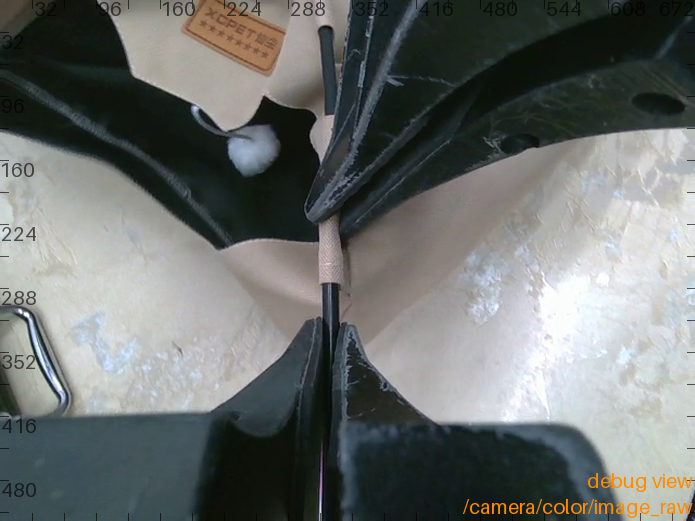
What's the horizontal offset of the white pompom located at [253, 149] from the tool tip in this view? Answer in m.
0.058 metres to the left

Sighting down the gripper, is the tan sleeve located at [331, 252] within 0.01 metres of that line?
no

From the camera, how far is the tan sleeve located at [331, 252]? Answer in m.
0.140 metres

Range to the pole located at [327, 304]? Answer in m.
0.140 metres

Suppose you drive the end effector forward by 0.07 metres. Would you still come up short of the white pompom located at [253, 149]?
yes

